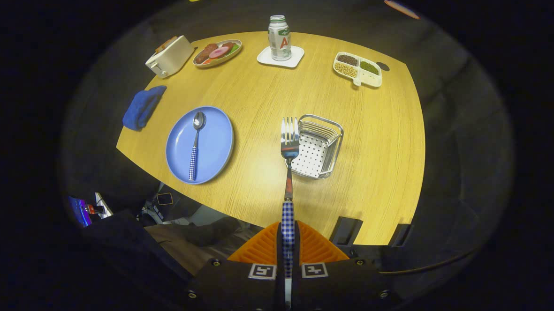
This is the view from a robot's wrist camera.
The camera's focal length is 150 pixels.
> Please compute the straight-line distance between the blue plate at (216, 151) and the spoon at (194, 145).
Somewhere around 6.3 centimetres.
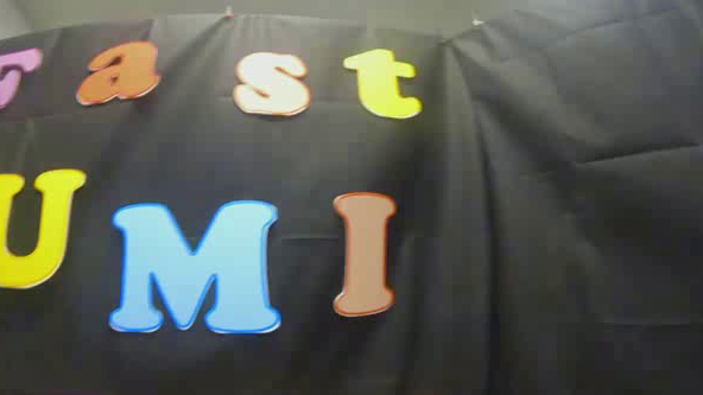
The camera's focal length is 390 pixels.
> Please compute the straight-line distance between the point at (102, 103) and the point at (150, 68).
Somewhere around 15.1 centimetres.
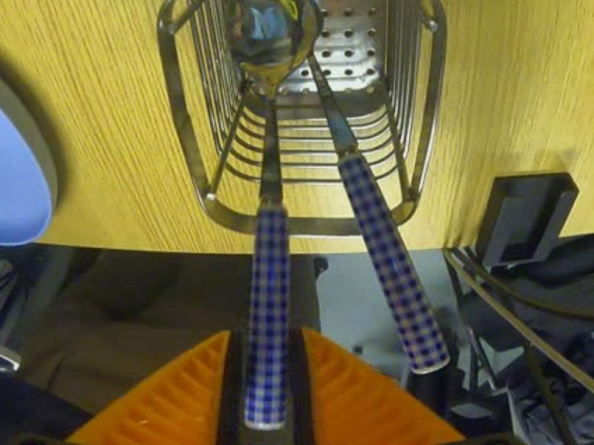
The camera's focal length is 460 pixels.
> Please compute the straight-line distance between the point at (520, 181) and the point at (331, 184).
Somewhere around 11.8 centimetres.
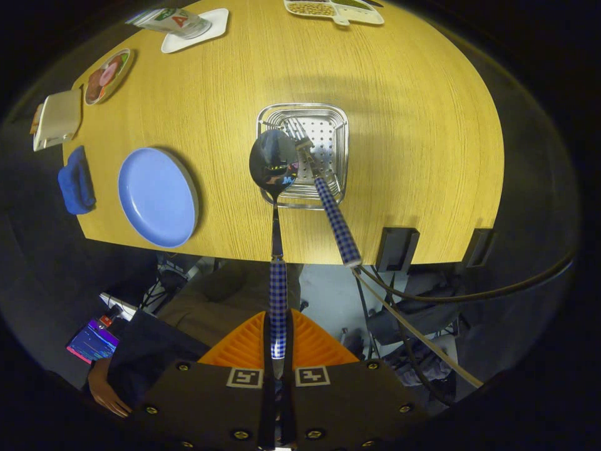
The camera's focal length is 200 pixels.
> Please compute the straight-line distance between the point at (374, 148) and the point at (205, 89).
Somewhere around 26.2 centimetres.
